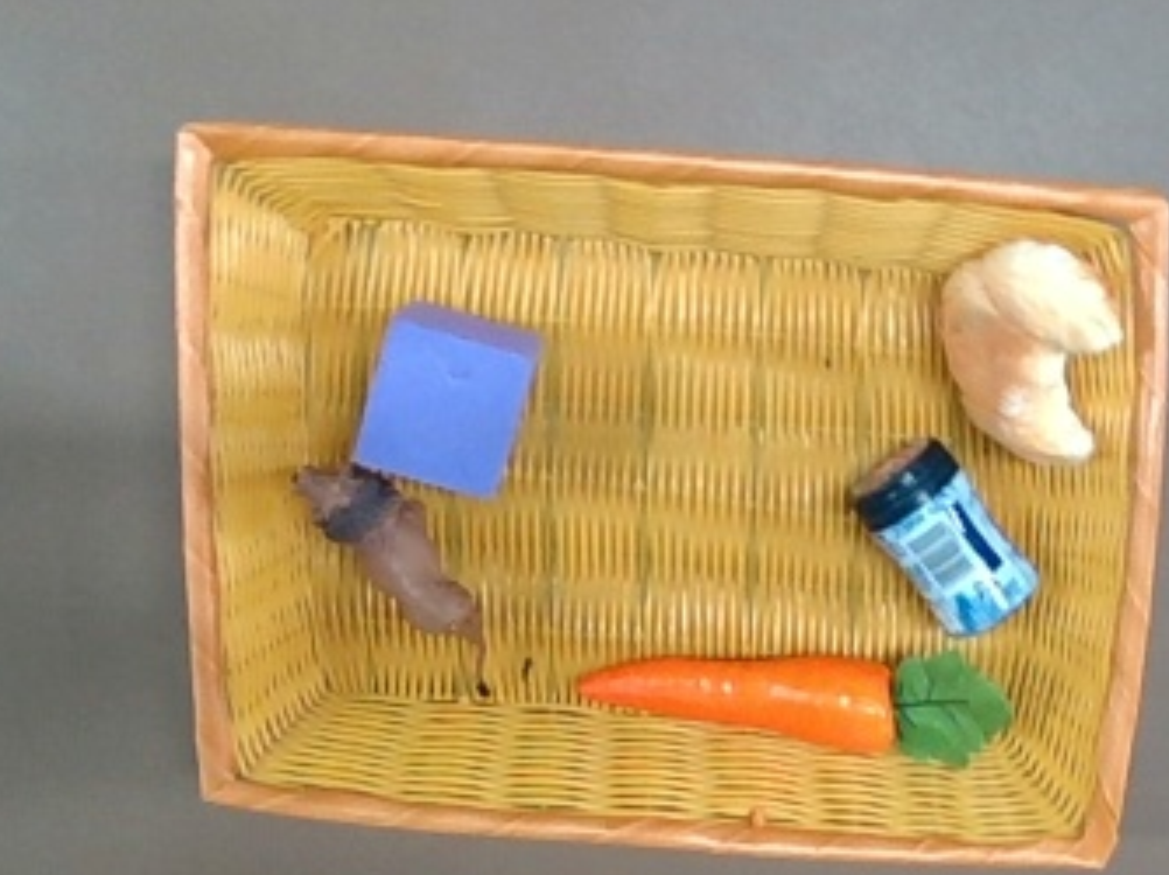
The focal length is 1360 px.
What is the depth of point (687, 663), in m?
0.61
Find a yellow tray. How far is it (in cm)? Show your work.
Location: (729, 309)
Endpoints: (185, 467), (1152, 534)
Size in the image = √((1152 - 185)² + (534 - 467)²) = 969 px
Physical size ≈ 39.3 cm
Distance = focal length × physical size / size in the image = 1360 × 39.3 / 969 = 55.2 cm
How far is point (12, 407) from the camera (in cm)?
60.7
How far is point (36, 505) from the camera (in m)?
0.61
